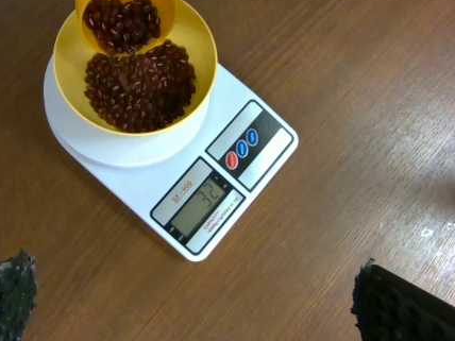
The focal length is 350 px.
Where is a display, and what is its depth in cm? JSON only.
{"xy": [211, 193], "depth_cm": 30.6}
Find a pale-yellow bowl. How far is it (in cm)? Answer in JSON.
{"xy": [191, 34], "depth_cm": 28.3}
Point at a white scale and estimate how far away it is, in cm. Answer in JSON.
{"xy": [189, 174], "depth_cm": 30.4}
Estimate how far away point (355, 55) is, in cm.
36.4
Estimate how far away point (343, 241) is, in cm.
32.4
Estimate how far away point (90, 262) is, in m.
0.304
